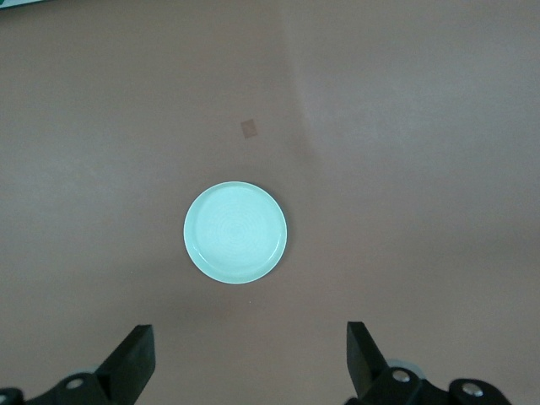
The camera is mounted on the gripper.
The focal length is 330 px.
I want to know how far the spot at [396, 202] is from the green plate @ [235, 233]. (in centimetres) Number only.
29.7
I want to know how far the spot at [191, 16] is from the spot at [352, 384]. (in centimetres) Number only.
73.9
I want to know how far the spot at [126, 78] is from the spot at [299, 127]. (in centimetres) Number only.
32.5
